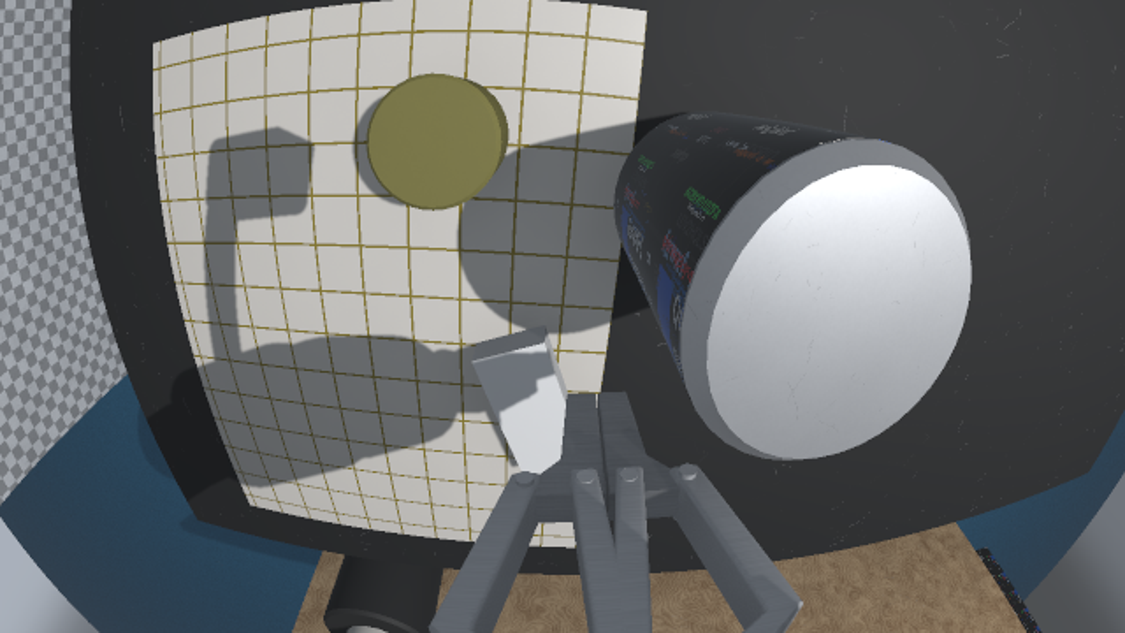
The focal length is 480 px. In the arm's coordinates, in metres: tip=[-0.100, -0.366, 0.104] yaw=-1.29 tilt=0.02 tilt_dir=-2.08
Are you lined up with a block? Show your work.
Block: pixel (524, 394)
Going straight down, the gripper lands at: (585, 327)
Error right in the picture: about -0.027 m
Error up in the picture: about -0.022 m
Picture right, in the arm's axes = (cos(yaw), sin(yaw)) = (cos(-1.29), sin(-1.29)) = (0.277, -0.961)
Picture up, in the arm's axes = (-sin(yaw), cos(yaw)) = (0.961, 0.277)
Move = error right * picture right + error up * picture up = -0.027 * (0.277, -0.961) + (-0.022) * (0.961, 0.277) = (-0.029, 0.020) m
Target = tip + move = (-0.100, -0.366) + (-0.029, 0.020) = (-0.129, -0.346) m
Distance to move = sqrt((-0.029)^2 + 0.020^2) = 0.035 m
Lined up (within 0.02 m)? 0.035 >= 0.02, so no
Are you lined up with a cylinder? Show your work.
Cylinder: pixel (436, 141)
Going straight down, the gripper lands at: (585, 327)
Error right in the picture: about -0.047 m
Error up in the picture: about 0.083 m
Picture right, in the arm's axes = (cos(yaw), sin(yaw)) = (cos(-1.29), sin(-1.29)) = (0.277, -0.961)
Picture up, in the arm's axes = (-sin(yaw), cos(yaw)) = (0.961, 0.277)
Move = error right * picture right + error up * picture up = -0.047 * (0.277, -0.961) + 0.083 * (0.961, 0.277) = (0.067, 0.068) m
Target = tip + move = (-0.100, -0.366) + (0.067, 0.068) = (-0.033, -0.298) m
Distance to move = sqrt(0.067^2 + 0.068^2) = 0.095 m
Lined up (within 0.02 m)? 0.095 >= 0.02, so no
